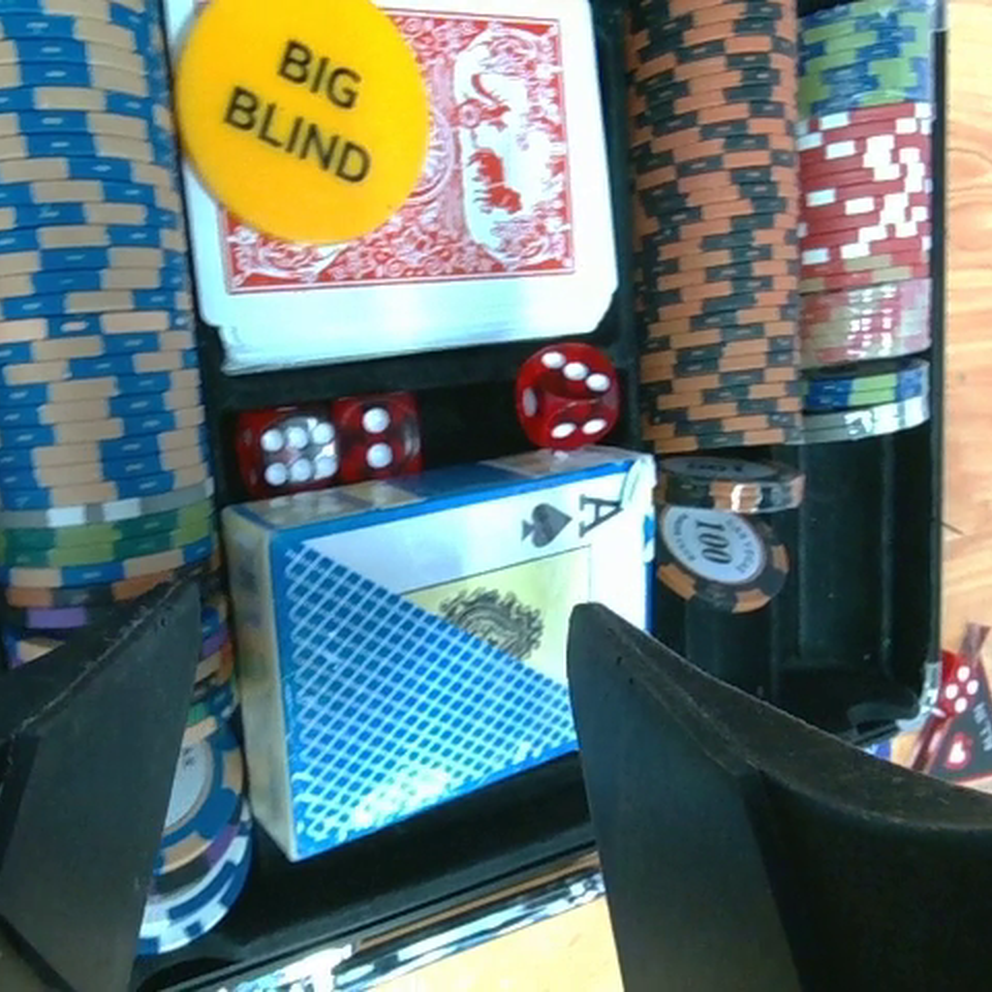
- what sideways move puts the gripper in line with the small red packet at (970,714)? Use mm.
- 208 millimeters to the right
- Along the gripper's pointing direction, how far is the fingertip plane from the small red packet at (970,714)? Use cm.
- 6.7 centimeters
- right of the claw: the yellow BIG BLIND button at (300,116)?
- no
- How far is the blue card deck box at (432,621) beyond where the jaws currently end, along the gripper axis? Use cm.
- 1.2 centimeters
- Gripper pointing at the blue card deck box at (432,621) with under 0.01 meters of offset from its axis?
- no
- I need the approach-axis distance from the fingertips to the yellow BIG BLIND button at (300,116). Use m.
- 0.077 meters
